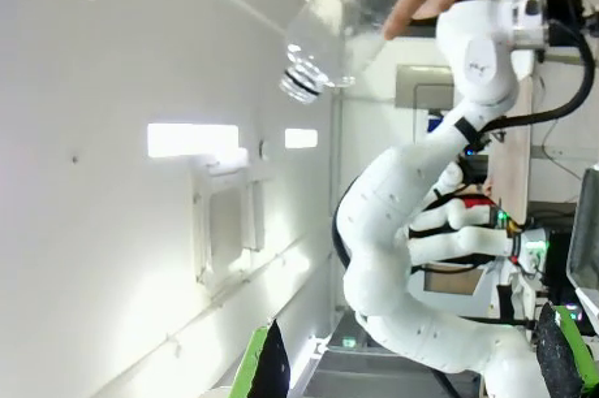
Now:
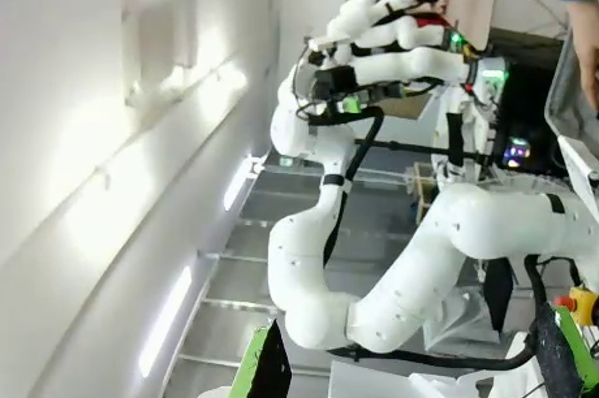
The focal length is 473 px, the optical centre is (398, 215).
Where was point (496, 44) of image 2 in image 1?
[537, 217]
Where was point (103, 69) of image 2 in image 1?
[176, 246]
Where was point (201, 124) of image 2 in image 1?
[267, 304]
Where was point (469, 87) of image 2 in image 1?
[515, 259]
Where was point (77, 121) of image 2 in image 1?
[151, 291]
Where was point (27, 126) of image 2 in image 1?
[105, 289]
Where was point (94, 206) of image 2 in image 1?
[164, 371]
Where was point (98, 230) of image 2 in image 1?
[166, 394]
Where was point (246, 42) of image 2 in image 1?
[309, 228]
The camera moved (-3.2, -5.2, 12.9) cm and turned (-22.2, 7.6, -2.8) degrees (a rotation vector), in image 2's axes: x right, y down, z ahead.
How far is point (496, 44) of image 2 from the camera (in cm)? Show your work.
Same point in image 1: (537, 217)
Lens distortion: too large to triangulate
Depth by eye: about 169.7 cm
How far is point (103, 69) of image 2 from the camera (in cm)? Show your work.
Same point in image 1: (176, 246)
Lens distortion: too large to triangulate
Depth by eye: about 197.5 cm
